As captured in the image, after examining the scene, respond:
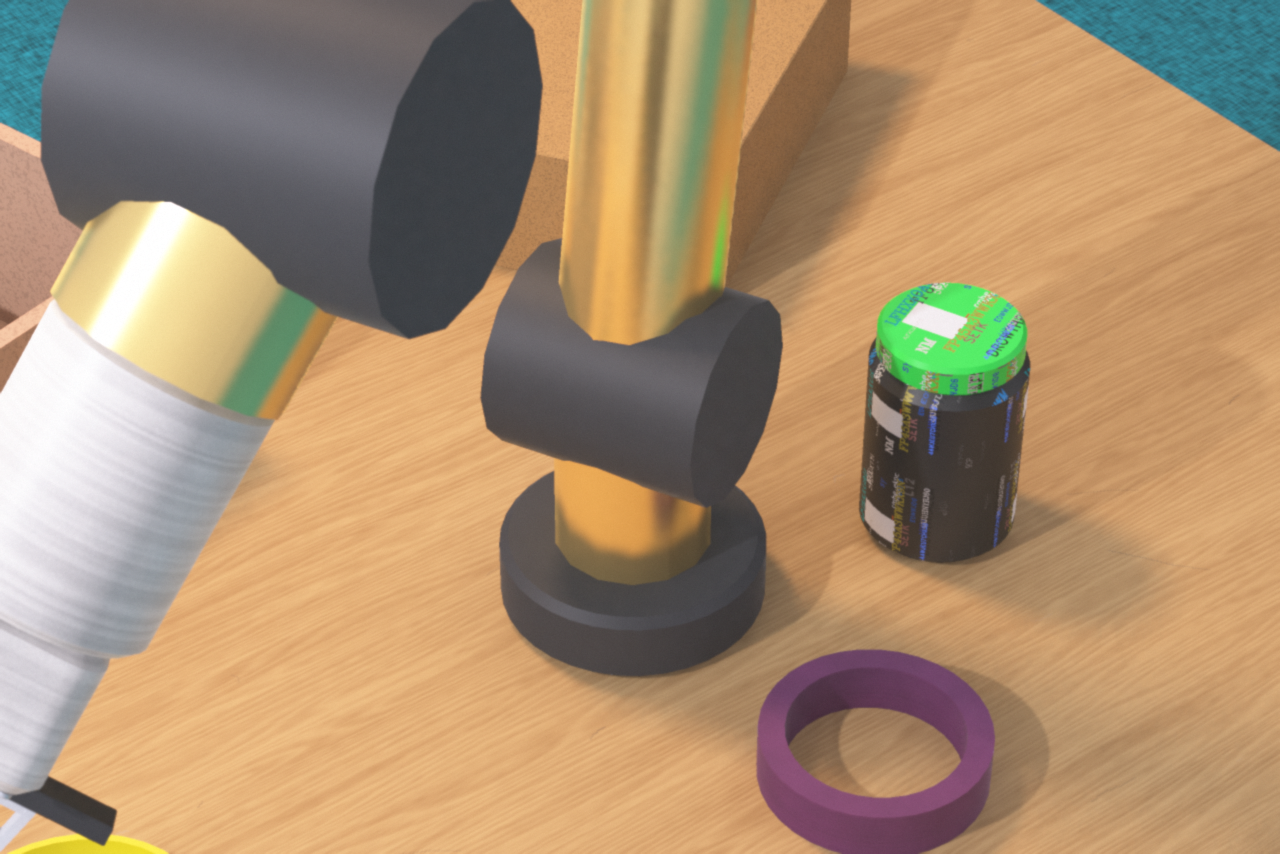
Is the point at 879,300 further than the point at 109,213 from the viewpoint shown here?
Yes

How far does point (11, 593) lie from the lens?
2.535ft

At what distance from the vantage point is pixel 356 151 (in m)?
0.729

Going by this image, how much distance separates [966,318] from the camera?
1319mm

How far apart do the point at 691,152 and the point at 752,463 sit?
10.49 inches

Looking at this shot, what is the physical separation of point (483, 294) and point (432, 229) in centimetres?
75.7

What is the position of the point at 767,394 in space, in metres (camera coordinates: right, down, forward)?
(0.054, -0.014, 1.285)

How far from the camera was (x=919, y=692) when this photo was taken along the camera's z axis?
127.7cm

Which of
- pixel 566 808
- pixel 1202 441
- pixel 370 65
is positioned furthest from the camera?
pixel 1202 441

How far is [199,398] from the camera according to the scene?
0.769 metres

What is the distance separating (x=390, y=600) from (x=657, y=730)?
144 mm

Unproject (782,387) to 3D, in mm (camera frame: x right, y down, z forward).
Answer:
(69, -19, 1463)

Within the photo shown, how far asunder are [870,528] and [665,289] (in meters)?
0.208

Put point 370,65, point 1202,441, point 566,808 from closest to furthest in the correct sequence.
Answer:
point 370,65, point 566,808, point 1202,441

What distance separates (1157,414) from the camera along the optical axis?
1447mm

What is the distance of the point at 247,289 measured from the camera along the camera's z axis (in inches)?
29.92

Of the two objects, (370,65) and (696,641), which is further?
(696,641)

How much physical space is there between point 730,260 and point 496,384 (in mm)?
298

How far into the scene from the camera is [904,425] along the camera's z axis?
1.314 meters

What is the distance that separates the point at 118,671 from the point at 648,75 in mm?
363

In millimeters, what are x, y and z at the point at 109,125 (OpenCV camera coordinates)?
(-133, -76, 756)

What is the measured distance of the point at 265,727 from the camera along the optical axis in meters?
1.282
